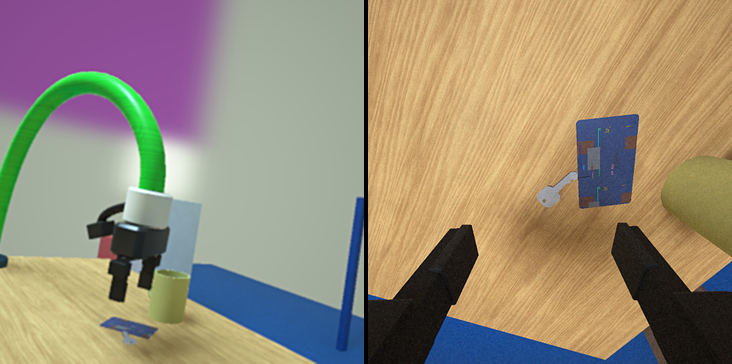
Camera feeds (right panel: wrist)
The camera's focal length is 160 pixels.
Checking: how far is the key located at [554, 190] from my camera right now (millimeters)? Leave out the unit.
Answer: 152
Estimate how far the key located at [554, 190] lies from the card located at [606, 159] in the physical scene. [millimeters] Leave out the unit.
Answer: 56
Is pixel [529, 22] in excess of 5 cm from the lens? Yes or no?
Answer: yes
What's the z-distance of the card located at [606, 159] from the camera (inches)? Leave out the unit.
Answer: 5.8
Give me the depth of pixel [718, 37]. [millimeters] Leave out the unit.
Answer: 118
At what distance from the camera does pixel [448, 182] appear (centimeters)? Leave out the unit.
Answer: 14.7
